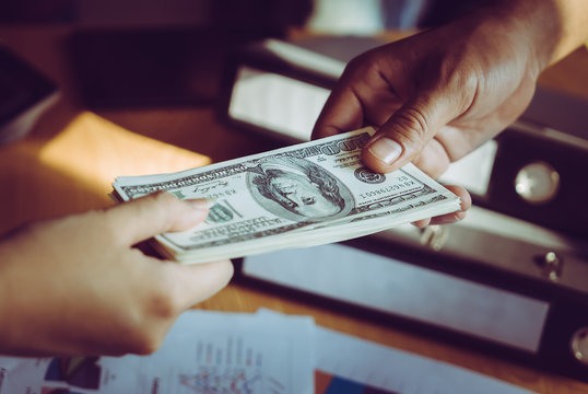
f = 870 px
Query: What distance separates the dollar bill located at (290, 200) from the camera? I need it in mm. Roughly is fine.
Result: 406
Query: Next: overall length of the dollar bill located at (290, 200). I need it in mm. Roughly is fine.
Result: 157
